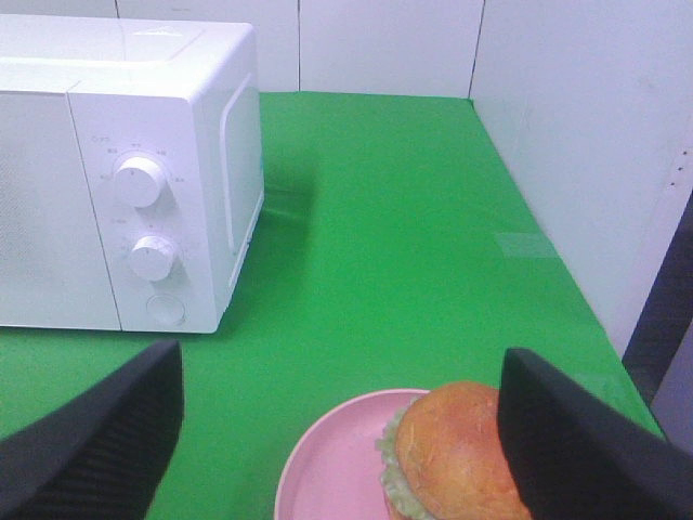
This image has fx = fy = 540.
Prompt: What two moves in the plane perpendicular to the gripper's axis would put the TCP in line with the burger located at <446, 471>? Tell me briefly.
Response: 5.8 cm right and 15.8 cm down in the gripper's frame.

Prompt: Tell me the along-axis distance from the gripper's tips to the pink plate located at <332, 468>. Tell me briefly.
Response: Close to 21.9 cm.

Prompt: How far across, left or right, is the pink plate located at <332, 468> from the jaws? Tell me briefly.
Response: Around 0.6 cm left.

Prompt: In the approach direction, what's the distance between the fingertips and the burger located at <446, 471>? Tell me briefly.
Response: The burger located at <446, 471>: 13.6 cm.

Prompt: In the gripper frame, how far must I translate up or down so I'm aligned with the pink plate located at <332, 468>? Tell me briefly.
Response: Go 23.4 cm down.

